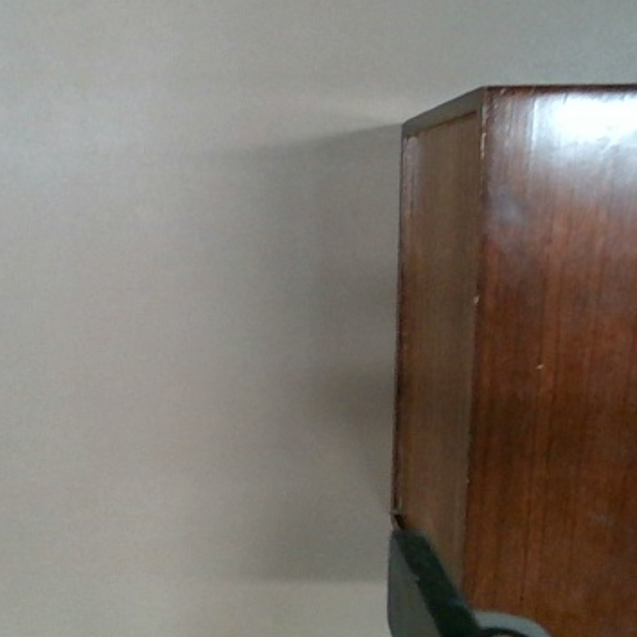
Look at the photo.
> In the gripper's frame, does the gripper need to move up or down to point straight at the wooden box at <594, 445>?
Go down.
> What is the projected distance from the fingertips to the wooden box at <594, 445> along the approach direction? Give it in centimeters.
22.2 cm along the approach axis.
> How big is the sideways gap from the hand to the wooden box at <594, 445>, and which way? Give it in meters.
Looks like 0.216 m to the right.
